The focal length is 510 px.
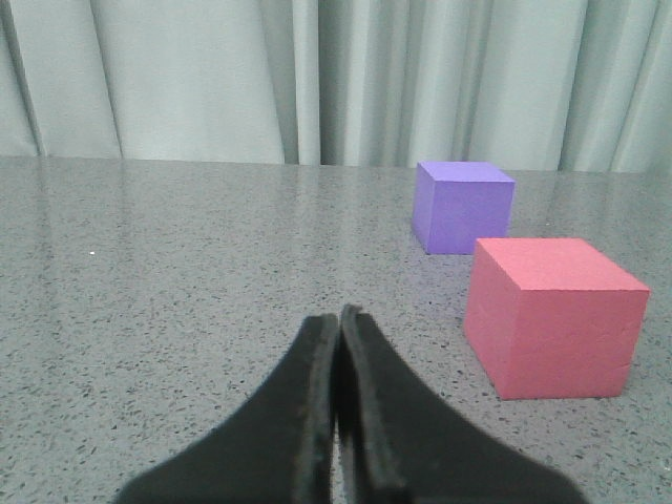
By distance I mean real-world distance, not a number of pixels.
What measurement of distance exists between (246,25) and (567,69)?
382 millimetres

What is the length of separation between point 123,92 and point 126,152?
0.072 m

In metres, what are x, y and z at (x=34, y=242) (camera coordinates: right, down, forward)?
(-0.230, 0.010, 0.394)

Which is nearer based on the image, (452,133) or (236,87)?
(236,87)

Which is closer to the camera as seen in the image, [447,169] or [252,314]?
[252,314]

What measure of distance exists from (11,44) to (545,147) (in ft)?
2.116

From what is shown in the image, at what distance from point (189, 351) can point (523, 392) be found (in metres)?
0.168

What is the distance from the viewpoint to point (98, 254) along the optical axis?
37.9 cm

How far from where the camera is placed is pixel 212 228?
1.430ft

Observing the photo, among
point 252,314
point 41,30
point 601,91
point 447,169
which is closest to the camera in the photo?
point 252,314

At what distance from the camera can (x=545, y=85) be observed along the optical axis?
0.630 meters

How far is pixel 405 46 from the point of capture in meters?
0.649

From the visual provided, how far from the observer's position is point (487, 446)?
0.066 metres

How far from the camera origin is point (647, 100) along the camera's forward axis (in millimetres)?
642

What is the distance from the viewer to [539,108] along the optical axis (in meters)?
0.641

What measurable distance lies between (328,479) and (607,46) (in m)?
0.688

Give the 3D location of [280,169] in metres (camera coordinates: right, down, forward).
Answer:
(-0.067, -0.071, 0.619)

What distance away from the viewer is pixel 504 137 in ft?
2.176

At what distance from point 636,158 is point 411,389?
71.0 centimetres

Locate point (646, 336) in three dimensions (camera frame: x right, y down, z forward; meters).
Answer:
(0.181, 0.063, 0.304)

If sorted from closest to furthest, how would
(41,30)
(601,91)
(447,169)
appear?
(447,169) < (41,30) < (601,91)

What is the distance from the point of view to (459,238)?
398 mm

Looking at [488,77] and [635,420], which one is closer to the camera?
[635,420]
